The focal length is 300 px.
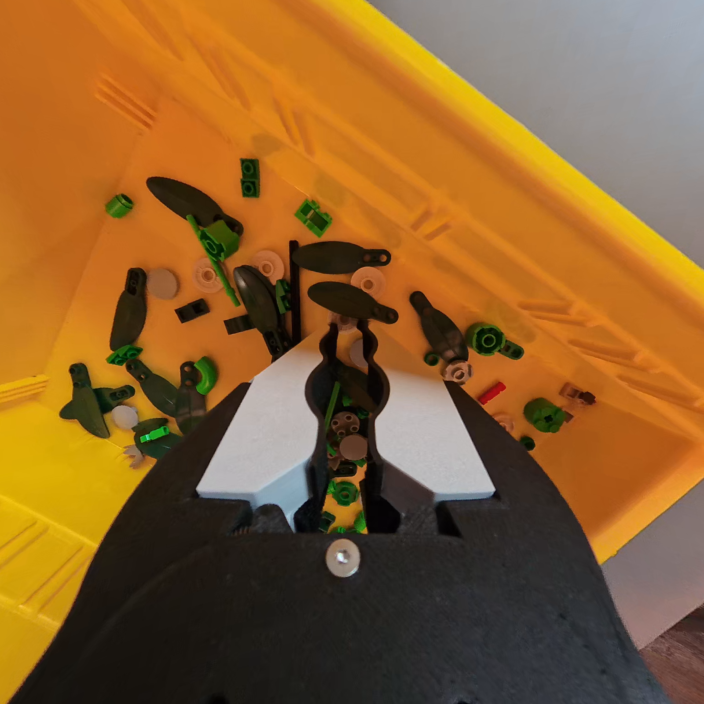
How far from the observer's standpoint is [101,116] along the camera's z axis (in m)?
0.120

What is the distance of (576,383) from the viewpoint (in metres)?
0.156

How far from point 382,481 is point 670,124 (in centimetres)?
19.8

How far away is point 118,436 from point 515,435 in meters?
0.234

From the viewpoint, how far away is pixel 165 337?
6.36 inches

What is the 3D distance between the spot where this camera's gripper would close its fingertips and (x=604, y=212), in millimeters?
112

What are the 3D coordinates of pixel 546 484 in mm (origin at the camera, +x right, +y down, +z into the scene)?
(43, 29, 65)

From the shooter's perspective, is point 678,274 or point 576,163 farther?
point 576,163

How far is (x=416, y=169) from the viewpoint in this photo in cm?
6.8

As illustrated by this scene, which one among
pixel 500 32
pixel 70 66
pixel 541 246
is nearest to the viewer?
pixel 541 246

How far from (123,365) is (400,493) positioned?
168mm

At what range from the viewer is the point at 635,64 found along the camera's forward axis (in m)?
0.126

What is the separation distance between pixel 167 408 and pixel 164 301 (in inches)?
2.32

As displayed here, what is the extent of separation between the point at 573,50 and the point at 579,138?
0.034 metres

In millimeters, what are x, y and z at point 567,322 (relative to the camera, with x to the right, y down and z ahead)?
(64, -9, 88)

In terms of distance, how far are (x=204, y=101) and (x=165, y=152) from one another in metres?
0.044

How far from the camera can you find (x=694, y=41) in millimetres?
124

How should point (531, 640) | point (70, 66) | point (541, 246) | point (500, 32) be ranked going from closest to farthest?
point (531, 640) < point (541, 246) < point (70, 66) < point (500, 32)

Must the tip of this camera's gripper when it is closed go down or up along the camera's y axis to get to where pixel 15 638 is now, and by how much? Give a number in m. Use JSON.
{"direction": "down", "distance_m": 0.118}

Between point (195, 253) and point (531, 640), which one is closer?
point (531, 640)

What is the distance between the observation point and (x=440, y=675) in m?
0.039

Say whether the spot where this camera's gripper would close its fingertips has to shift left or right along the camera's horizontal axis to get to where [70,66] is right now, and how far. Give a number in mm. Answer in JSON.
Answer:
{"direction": "left", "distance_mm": 98}

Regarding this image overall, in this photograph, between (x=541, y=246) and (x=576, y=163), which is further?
(x=576, y=163)

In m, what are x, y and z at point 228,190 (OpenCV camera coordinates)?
(-0.059, -0.077, 0.142)

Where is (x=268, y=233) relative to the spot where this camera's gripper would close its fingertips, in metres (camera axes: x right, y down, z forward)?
(-0.041, -0.044, -0.007)

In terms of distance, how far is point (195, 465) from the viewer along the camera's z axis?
0.070 meters

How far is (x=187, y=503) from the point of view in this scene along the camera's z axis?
6.2 cm
